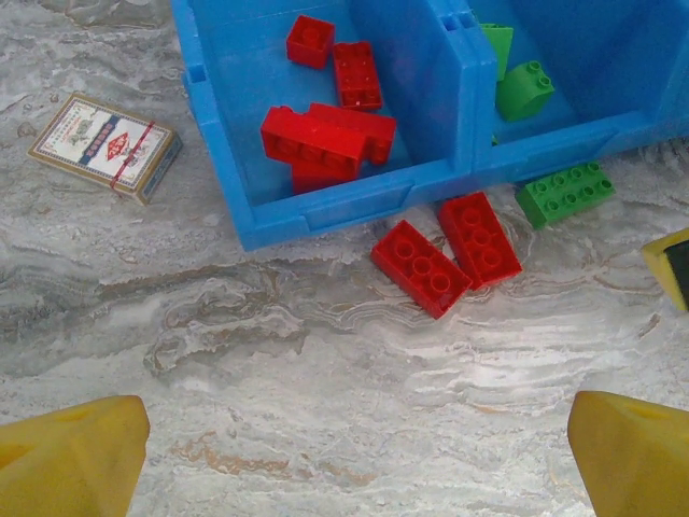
Picture-wise, does getting the blue tray at [614, 56] to the small green brick at [565, 193] require moving it down or up?
=> down
Along the horizontal axis, does the small green brick at [565, 193] sit right of the gripper?
=> yes
In this image, should the gripper shift left or right to narrow the gap between itself and the blue tray at [614, 56]?
=> right
